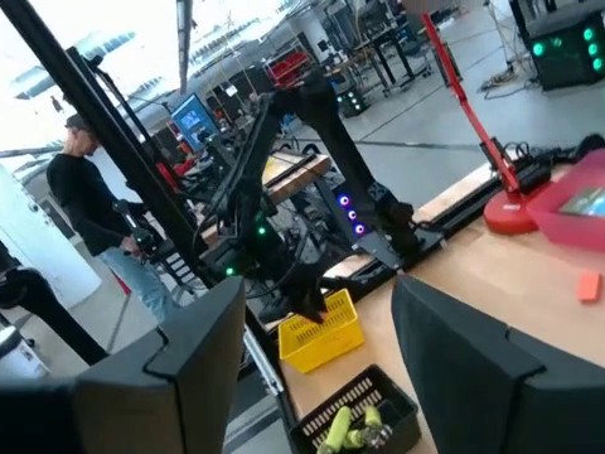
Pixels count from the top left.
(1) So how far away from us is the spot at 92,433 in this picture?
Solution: Approx. 3.7 centimeters.
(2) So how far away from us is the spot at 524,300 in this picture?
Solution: Approx. 61.3 centimeters.
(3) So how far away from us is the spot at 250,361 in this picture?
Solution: Approx. 80.4 centimeters.
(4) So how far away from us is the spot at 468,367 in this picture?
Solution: Approx. 7.2 centimeters.
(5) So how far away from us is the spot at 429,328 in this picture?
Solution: Approx. 8.5 centimeters.
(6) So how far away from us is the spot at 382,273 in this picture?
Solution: Approx. 84.3 centimeters.
